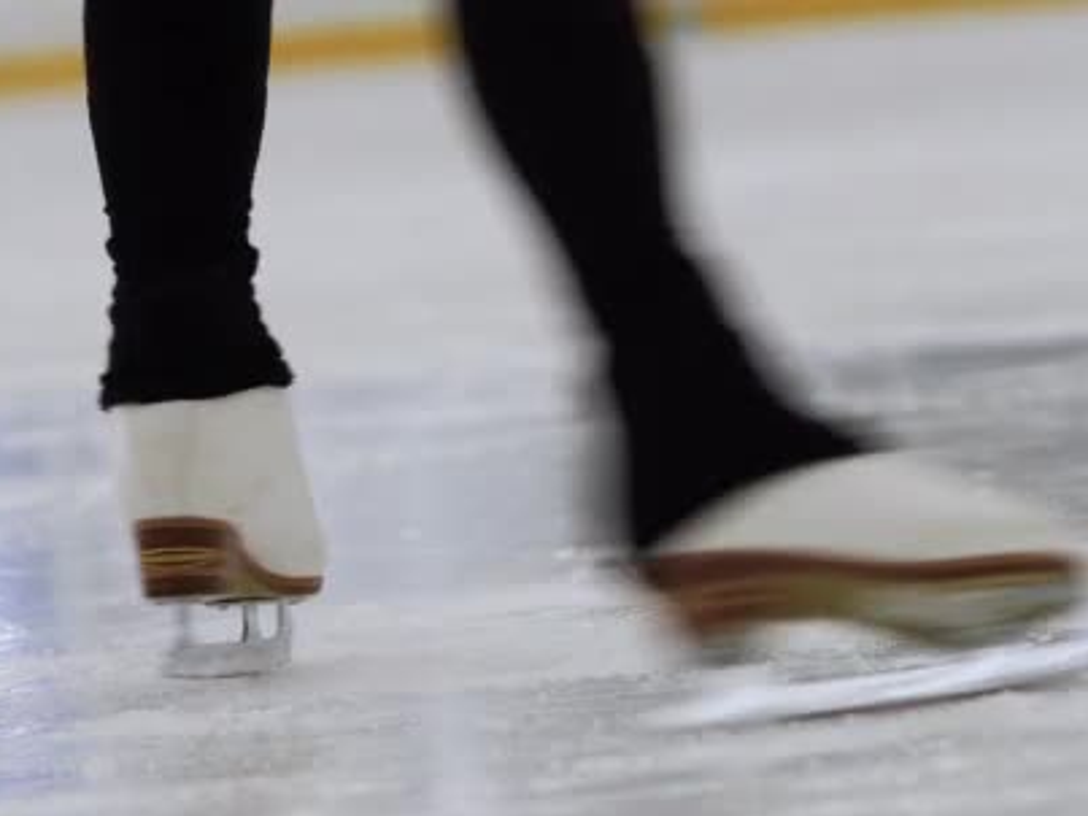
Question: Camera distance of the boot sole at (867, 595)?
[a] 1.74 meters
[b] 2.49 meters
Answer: [b]

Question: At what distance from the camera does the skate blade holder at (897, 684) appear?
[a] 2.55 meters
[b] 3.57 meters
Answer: [a]

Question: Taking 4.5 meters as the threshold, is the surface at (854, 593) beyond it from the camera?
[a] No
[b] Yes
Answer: [a]

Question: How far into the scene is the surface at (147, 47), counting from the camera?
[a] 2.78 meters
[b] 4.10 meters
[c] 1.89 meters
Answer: [a]

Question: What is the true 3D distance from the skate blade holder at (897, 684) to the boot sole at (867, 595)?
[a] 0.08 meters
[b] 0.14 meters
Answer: [a]

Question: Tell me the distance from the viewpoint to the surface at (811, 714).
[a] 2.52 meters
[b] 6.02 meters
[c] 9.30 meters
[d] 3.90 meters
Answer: [a]

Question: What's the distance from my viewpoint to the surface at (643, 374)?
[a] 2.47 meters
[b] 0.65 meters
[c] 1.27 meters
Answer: [a]

